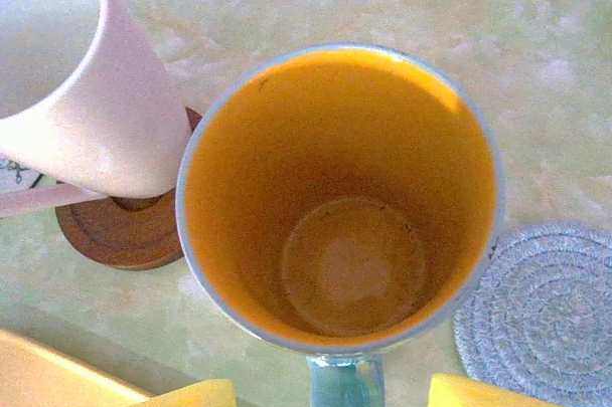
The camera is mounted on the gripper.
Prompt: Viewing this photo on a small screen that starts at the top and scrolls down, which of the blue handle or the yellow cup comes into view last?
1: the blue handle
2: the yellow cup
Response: 1

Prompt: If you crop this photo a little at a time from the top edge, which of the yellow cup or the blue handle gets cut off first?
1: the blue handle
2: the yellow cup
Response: 2

